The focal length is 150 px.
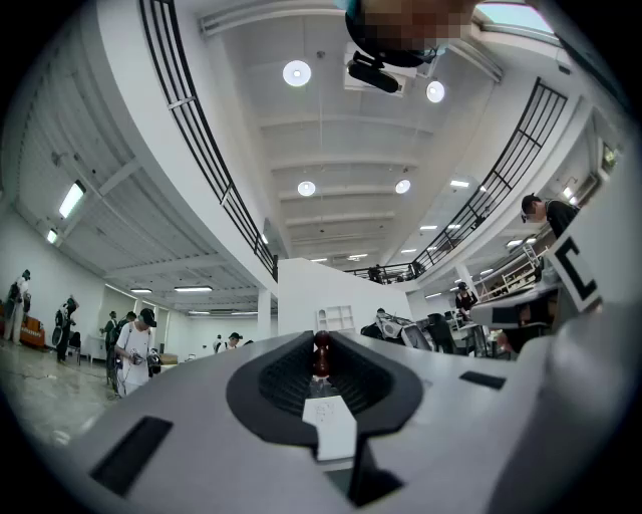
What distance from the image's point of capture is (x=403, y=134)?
4085 millimetres

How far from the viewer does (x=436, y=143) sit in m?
4.01

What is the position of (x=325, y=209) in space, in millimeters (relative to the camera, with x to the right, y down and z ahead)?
(263, -2278, 7087)

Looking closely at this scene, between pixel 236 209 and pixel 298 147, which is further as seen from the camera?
pixel 298 147

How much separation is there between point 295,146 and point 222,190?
339.8 centimetres

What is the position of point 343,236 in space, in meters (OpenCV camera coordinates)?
(1.376, -1.185, 8.739)

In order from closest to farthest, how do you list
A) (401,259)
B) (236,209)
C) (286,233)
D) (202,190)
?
1. (202,190)
2. (236,209)
3. (286,233)
4. (401,259)

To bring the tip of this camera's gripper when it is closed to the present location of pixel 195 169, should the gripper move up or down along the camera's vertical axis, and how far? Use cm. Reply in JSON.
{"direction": "up", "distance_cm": 117.0}

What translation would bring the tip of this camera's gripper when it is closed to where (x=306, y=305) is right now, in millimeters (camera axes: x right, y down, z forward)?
(-419, 1434, 4339)

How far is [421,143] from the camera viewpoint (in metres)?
4.33

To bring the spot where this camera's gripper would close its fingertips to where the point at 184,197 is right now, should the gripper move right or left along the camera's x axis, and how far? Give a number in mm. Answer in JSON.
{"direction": "left", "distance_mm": 1448}

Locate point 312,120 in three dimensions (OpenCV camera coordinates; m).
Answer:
(-0.224, -4.044, 3.619)

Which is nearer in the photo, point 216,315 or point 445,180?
point 445,180

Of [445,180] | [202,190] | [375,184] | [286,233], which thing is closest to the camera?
[202,190]

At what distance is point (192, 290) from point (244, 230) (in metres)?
2.09

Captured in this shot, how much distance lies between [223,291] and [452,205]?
1081.6 centimetres

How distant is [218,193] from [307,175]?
4.01 meters

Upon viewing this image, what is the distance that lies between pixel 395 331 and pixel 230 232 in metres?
2.74

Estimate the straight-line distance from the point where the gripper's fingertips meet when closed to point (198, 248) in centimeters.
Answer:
320.0

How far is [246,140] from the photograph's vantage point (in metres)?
2.99

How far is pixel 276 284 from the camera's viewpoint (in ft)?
15.92

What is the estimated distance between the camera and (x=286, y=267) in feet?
16.92

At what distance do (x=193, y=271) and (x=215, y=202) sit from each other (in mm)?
2064

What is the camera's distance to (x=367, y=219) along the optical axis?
25.606 feet

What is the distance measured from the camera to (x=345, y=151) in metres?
4.64

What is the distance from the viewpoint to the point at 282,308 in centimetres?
446.5

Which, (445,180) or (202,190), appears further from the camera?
(445,180)
